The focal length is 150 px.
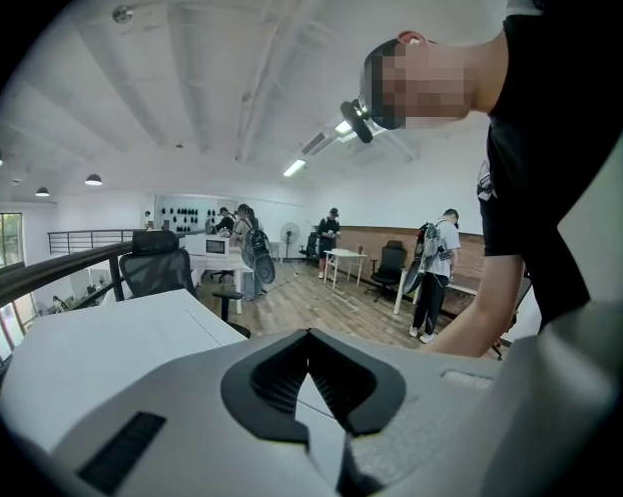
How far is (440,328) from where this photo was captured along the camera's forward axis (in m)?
1.684

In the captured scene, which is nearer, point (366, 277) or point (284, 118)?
point (284, 118)

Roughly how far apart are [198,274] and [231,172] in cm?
342.1

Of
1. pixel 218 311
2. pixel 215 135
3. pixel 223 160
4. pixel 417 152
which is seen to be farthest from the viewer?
pixel 223 160

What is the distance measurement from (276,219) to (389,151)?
3867 mm

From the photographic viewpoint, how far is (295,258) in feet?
18.096

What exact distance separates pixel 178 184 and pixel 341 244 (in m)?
5.373

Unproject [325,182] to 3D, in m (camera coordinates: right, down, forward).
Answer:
(0.460, -2.242, 4.881)

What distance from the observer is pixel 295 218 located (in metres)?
5.340

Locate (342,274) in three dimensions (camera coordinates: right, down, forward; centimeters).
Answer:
(86.8, 73.9, 420.9)

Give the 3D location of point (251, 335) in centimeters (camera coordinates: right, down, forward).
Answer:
(-66.5, 97.7, 148.4)

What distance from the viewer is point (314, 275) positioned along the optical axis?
3.978 metres

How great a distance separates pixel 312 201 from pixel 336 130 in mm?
3366

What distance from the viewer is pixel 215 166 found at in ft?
13.157

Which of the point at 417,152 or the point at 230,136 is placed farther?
the point at 230,136

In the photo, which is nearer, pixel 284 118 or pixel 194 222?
pixel 284 118

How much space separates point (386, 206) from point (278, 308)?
2.973m

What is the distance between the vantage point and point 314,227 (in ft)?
17.787

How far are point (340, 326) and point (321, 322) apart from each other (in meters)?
0.257

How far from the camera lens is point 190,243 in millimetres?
1634

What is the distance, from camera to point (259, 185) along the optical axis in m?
4.706

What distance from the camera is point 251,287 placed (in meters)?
2.312

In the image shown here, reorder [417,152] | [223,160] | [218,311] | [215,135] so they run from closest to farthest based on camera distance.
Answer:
[218,311]
[417,152]
[215,135]
[223,160]
